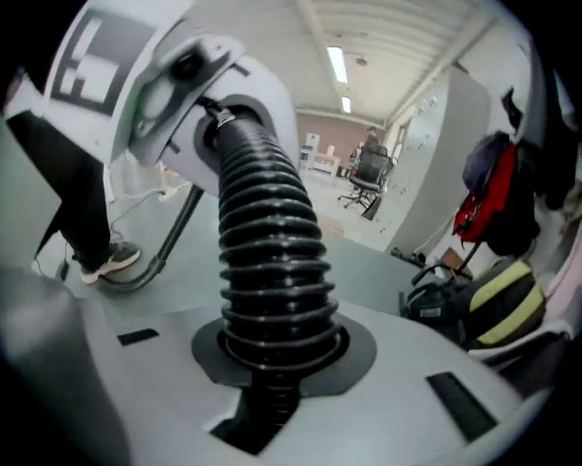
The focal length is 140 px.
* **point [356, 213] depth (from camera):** 2.142 m
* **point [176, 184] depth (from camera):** 1.031 m
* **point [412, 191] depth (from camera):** 0.893 m
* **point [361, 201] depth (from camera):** 2.260 m
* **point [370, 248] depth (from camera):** 0.729 m
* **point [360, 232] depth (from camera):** 1.615 m
